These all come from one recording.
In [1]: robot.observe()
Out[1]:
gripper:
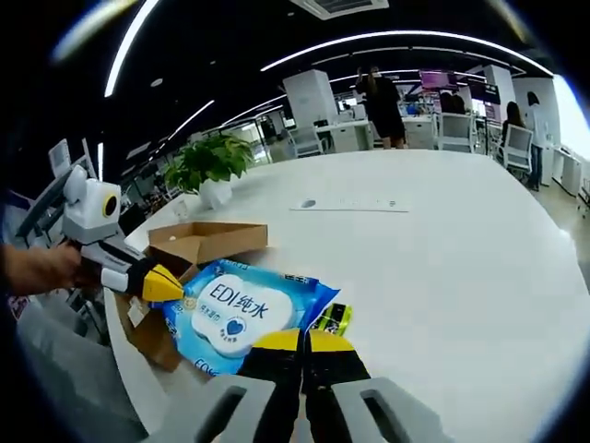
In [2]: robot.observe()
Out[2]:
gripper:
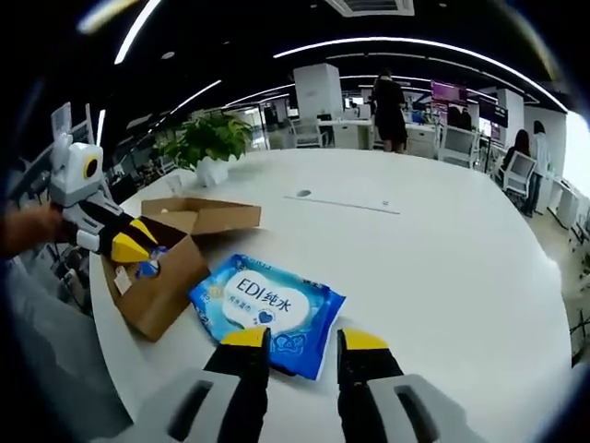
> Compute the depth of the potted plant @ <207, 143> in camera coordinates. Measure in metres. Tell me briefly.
0.598 meters.
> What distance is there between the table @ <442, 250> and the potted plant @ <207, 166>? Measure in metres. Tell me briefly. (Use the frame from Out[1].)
I'd say 0.745 meters.
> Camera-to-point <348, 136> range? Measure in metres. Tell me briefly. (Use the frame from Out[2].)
About 2.731 meters from the camera.
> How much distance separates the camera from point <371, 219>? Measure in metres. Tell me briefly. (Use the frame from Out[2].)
I'd estimate 0.377 meters.
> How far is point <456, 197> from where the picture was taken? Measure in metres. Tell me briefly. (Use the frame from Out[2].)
0.414 meters or so.
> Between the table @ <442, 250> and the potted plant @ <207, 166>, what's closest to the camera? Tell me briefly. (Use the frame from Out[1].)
That's the table.
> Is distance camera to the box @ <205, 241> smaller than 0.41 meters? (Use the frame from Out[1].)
Yes
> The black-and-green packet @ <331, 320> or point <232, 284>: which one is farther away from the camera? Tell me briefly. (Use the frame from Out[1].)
I think the black-and-green packet @ <331, 320>.
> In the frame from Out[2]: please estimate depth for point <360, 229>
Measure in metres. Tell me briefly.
Close to 0.354 meters.
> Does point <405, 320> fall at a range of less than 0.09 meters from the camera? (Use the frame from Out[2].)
No
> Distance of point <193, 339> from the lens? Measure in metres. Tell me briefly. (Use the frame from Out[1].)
I'd estimate 0.133 meters.
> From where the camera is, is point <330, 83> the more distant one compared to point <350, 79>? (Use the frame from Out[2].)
No
